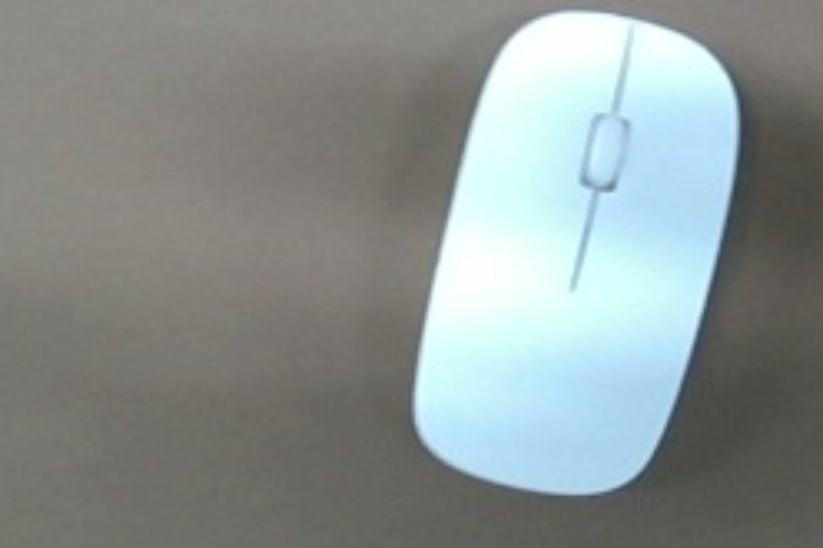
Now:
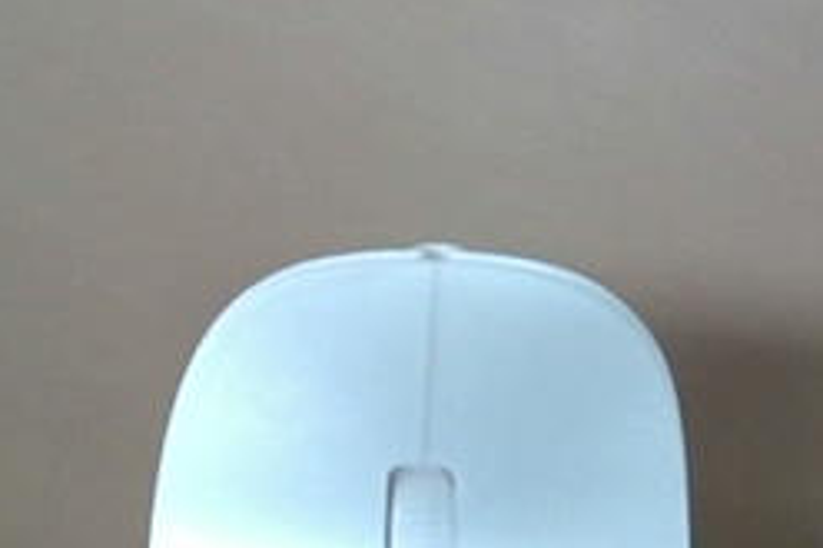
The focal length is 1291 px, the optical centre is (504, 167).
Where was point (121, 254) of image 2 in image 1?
out of view
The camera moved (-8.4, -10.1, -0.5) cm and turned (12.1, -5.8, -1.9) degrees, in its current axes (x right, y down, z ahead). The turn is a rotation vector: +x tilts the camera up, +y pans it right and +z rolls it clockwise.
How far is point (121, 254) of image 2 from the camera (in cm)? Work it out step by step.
Same point in image 1: out of view, so can't triangulate
Estimated depth ≈ 31.3 cm
